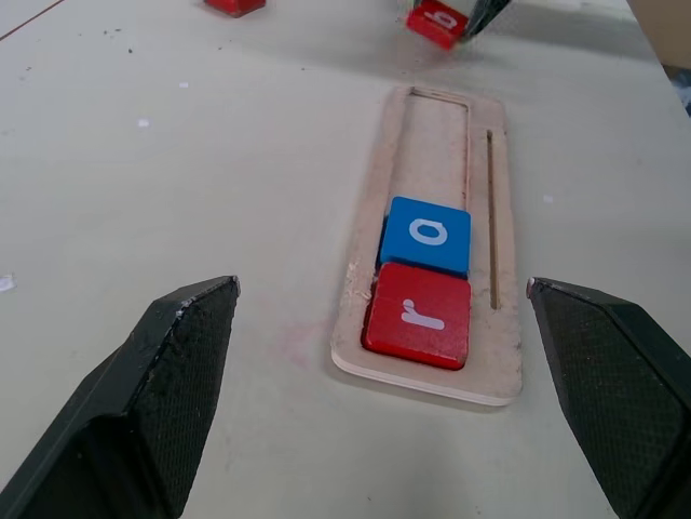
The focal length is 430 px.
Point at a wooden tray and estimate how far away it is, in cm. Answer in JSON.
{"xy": [439, 154], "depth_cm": 19.7}
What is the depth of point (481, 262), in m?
0.16
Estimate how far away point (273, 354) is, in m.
0.14
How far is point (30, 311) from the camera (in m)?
0.13
